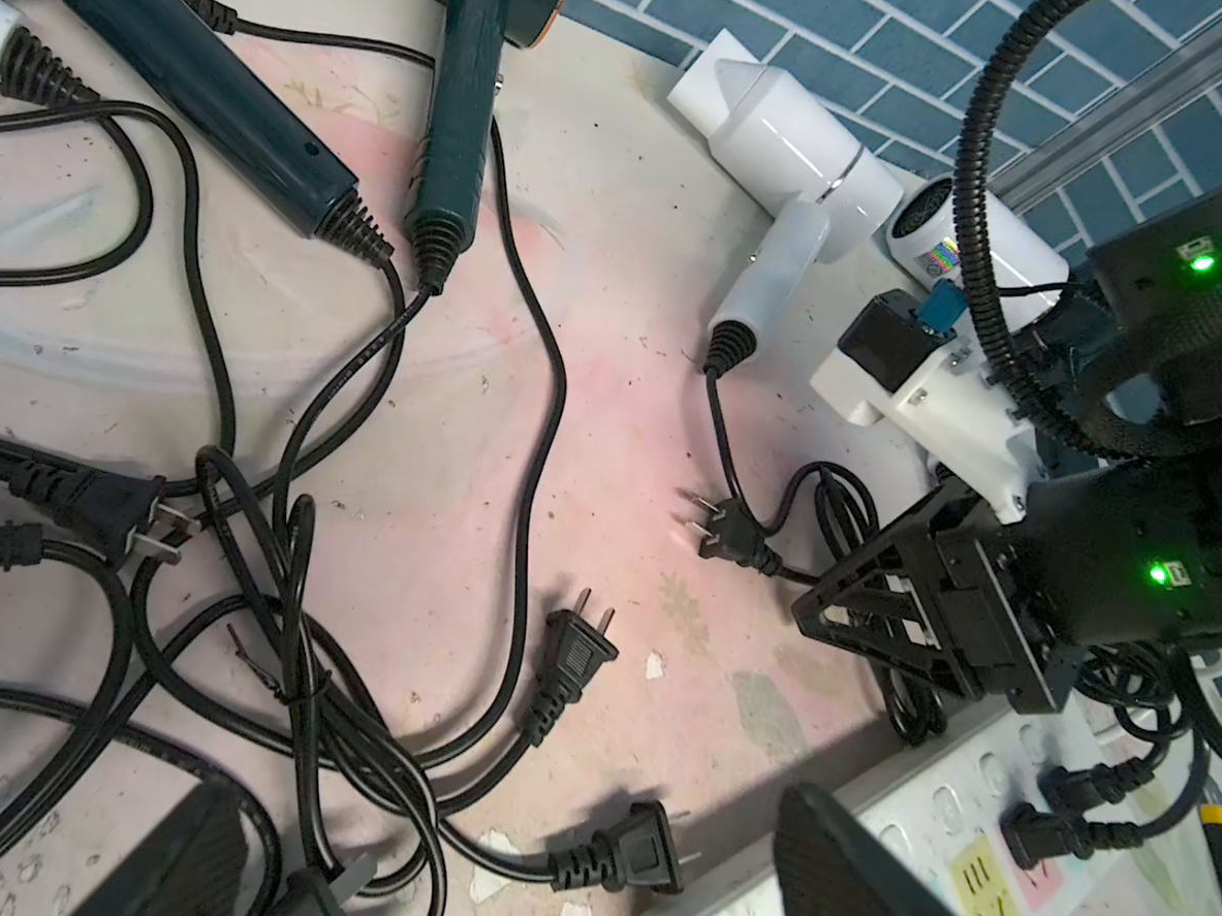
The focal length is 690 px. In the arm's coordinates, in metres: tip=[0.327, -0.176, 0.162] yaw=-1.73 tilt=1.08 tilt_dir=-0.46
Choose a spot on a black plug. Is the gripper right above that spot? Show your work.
Black plug: at (103, 505)
Where the gripper would land: (271, 812)
Error right in the picture ≈ -0.065 m
Error up in the picture ≈ 0.074 m
Picture right, in the arm's axes = (cos(yaw), sin(yaw)) = (cos(-1.73), sin(-1.73)) = (-0.159, -0.987)
Picture up, in the arm's axes = (-sin(yaw), cos(yaw)) = (0.987, -0.159)
Move = error right · picture right + error up · picture up = -0.065 · (-0.159, -0.987) + 0.074 · (0.987, -0.159) = (0.083, 0.052) m
New position = tip + move = (0.327, -0.176) + (0.083, 0.052) = (0.410, -0.124) m
Distance to move = √(0.083² + 0.052²) = 0.098 m
Lined up (within 0.02 m)? 0.098 ≥ 0.02, so no
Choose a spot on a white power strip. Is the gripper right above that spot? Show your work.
White power strip: at (937, 797)
Where the gripper would land: (271, 812)
Error right in the picture ≈ 0.268 m
Error up in the picture ≈ 0.005 m
Picture right, in the arm's axes = (cos(yaw), sin(yaw)) = (cos(-1.73), sin(-1.73)) = (-0.159, -0.987)
Picture up, in the arm's axes = (-sin(yaw), cos(yaw)) = (0.987, -0.159)
Move = error right · picture right + error up · picture up = 0.268 · (-0.159, -0.987) + 0.005 · (0.987, -0.159) = (-0.038, -0.265) m
New position = tip + move = (0.327, -0.176) + (-0.038, -0.265) = (0.289, -0.441) m
Distance to move = √((-0.038)² + (-0.265)²) = 0.268 m
Lined up (within 0.02 m)? 0.268 ≥ 0.02, so no
